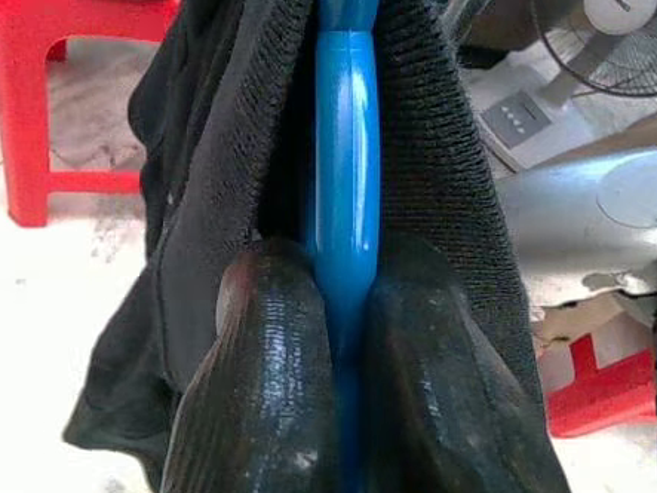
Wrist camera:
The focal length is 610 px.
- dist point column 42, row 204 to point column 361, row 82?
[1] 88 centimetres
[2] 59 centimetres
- [1] 88 centimetres
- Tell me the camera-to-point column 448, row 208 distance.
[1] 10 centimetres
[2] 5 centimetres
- [1] 10 centimetres
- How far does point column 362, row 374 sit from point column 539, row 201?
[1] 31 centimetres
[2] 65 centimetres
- [1] 31 centimetres
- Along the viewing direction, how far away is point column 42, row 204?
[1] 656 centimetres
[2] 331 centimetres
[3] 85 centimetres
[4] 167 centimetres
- [3] 85 centimetres
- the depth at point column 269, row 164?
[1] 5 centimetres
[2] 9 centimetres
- [2] 9 centimetres
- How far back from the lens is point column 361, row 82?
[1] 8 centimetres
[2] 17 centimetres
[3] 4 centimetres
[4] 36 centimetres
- [1] 8 centimetres
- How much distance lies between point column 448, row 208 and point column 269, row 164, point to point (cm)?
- 3 centimetres.
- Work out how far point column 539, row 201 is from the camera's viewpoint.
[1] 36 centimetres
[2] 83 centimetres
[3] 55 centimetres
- [1] 36 centimetres
